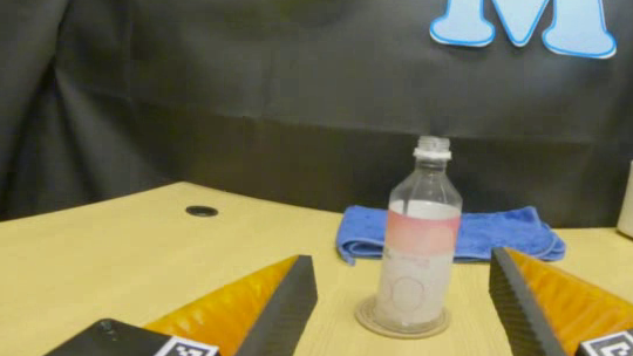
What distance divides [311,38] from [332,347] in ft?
1.975

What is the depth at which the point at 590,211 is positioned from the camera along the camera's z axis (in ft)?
2.012

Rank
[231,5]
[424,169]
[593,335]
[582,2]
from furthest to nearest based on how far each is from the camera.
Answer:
1. [231,5]
2. [582,2]
3. [424,169]
4. [593,335]

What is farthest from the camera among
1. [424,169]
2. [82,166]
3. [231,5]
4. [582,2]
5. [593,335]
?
[82,166]

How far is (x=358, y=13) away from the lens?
644 mm

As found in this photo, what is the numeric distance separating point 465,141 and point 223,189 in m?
0.520

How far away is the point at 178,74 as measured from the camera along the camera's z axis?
29.92 inches

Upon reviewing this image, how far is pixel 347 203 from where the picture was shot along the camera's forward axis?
73.7 centimetres

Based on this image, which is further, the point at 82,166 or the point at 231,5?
the point at 82,166

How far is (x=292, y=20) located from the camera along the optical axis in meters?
0.680

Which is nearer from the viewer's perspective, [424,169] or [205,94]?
[424,169]

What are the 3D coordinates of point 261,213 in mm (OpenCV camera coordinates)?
(-105, 80, 716)

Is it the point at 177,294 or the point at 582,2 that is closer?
the point at 177,294

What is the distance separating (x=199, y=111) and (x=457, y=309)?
2.103 ft

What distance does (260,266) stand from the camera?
492mm

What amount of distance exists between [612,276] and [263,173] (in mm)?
664

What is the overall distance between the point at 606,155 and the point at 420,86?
412 millimetres

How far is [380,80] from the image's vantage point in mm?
656

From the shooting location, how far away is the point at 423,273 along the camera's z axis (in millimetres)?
320

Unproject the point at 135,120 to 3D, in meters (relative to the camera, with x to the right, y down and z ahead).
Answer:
(-0.437, -0.128, 0.815)

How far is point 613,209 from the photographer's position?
598 mm

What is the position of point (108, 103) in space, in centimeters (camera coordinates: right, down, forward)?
(-52.7, -17.0, 81.9)

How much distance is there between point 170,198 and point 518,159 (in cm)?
68.5
